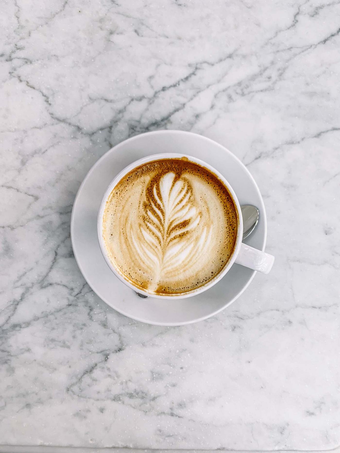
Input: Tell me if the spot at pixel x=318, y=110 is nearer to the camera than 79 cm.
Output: yes
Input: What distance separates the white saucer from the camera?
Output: 38.5 cm
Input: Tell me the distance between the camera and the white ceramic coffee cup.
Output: 35.4 cm
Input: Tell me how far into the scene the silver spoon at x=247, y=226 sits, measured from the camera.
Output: 38.1 cm
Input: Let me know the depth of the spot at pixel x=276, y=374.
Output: 42.3 cm
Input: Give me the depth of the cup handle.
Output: 35.4 cm
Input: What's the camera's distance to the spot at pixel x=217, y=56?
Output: 40.1 cm
